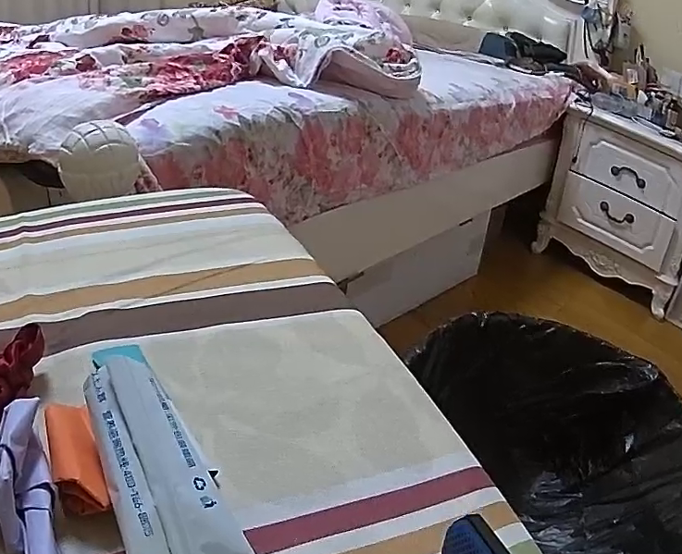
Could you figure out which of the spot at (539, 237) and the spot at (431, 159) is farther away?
spot at (539, 237)
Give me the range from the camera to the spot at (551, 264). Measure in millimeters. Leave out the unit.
1891
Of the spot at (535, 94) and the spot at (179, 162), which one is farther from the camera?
spot at (535, 94)
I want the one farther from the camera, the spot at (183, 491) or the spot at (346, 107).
spot at (346, 107)
